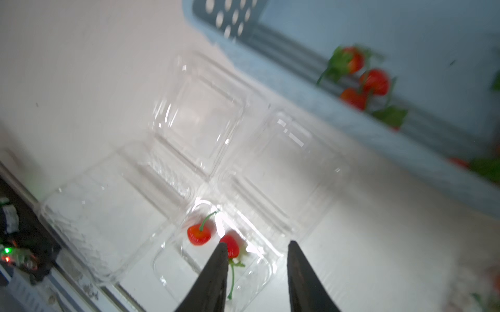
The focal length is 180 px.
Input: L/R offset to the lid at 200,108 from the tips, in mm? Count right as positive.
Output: -63
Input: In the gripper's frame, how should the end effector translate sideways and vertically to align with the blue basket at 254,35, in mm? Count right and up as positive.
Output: [1, 112]
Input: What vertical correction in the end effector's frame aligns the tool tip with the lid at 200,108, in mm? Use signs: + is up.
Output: 39
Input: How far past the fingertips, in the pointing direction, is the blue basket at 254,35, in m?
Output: 0.172
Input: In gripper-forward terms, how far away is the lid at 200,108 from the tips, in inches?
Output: 5.9
